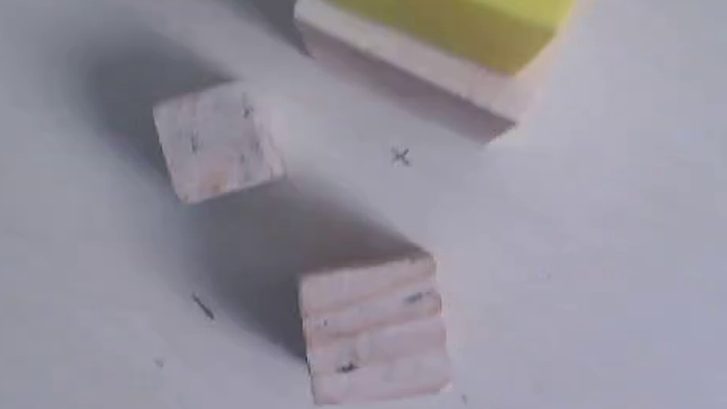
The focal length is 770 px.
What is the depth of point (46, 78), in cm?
33.6
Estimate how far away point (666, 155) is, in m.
0.298
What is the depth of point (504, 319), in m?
0.311
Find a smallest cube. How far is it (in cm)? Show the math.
Location: (217, 142)
Endpoints: (166, 156), (269, 126)
Span in pixels = sqrt((269 - 166)^2 + (156 - 126)^2) = 107 px
Physical span: about 4.0 cm
Distance = focal length * physical span / span in pixels = 770 * 4.0 / 107 = 28.8 cm
